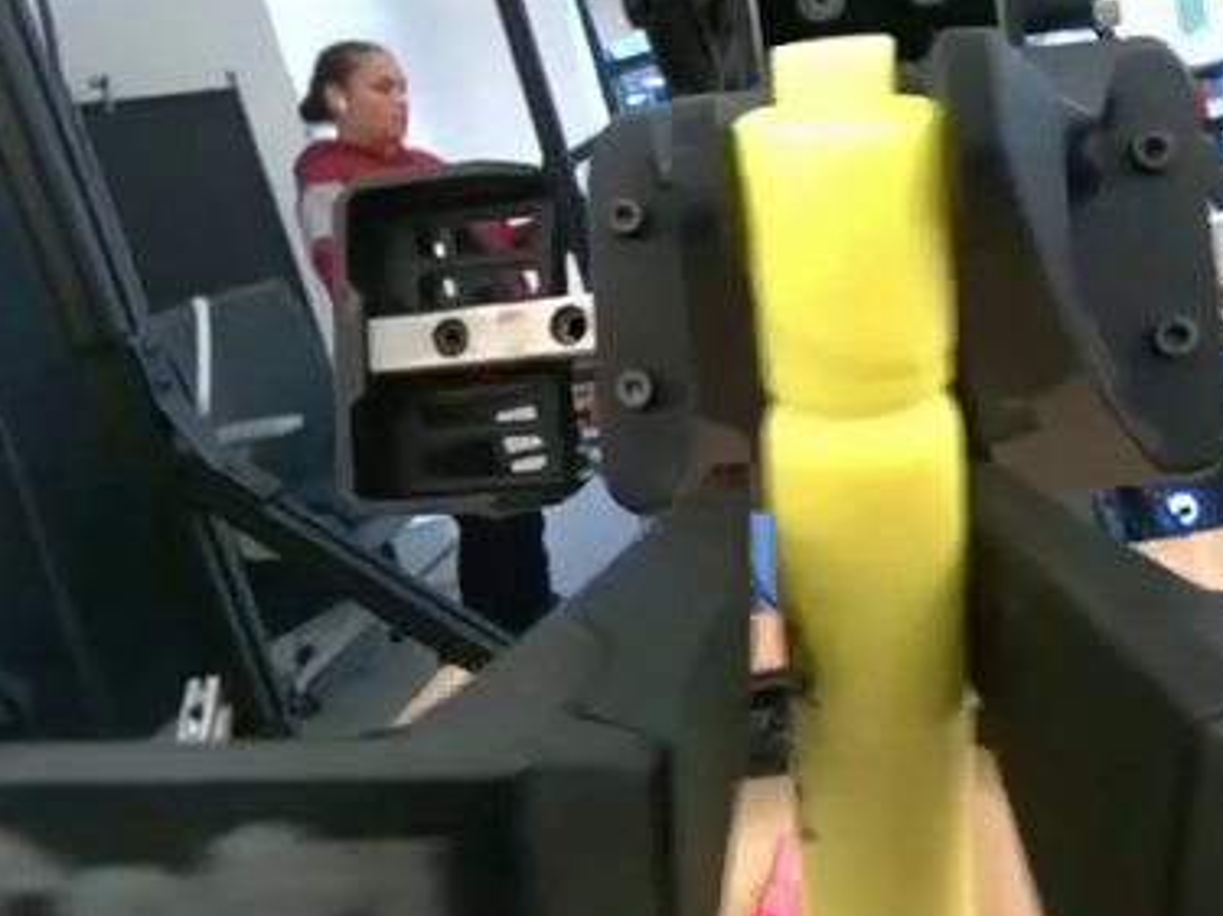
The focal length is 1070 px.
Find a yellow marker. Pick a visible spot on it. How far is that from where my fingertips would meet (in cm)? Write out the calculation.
Where the fingertips would meet: pixel (873, 518), depth: about 10.9 cm
Yellow marker: pixel (836, 151), depth: about 7.9 cm
Forward = object depth - fingertip depth = 7.9 - 10.9 = -3.0 cm
Right of the fingertips: about -0.6 cm
Down from the fingertips: about -3.2 cm
Distance = sqrt(forward^2 + right^2 + down^2) = sqrt((-3.0)^2 + (-0.6)^2 + (-3.2)^2) = 4.4 cm
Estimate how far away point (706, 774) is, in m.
0.073
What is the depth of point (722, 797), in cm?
8.3
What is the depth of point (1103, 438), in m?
0.117
